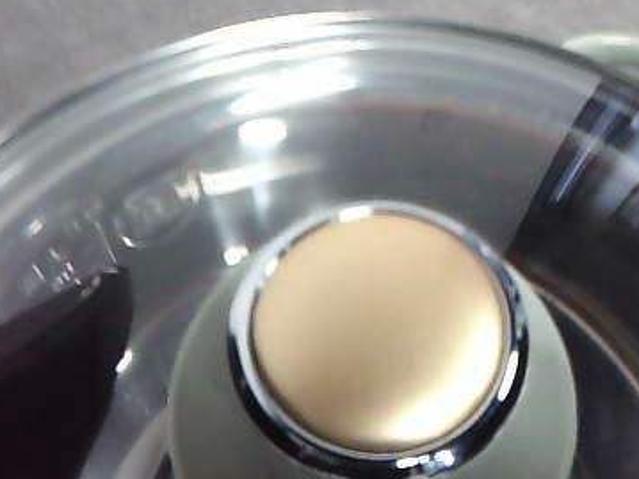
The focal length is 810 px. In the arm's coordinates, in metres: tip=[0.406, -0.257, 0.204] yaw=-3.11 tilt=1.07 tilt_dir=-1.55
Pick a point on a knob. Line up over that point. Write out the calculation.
Knob: pixel (380, 357)
Spot straight below the gripper: (401, 287)
Gap right in the image: about -0.003 m
Gap up in the image: about -0.015 m
Image right, in the arm's axes = (cos(yaw), sin(yaw)) = (cos(-3.11), sin(-3.11)) = (-1.000, -0.032)
Image up, in the arm's axes = (-sin(yaw), cos(yaw)) = (0.032, -1.000)
Move = gap right * image right + gap up * image up = -0.003 * (-1.000, -0.032) + (-0.015) * (0.032, -1.000) = (0.003, 0.015) m
New position = tip + move = (0.406, -0.257) + (0.003, 0.015) = (0.409, -0.242) m
Length of the move = sqrt(0.003^2 + 0.015^2) = 0.015 m
Lined up to begin with (within 0.02 m)? 0.015 < 0.02, so yes
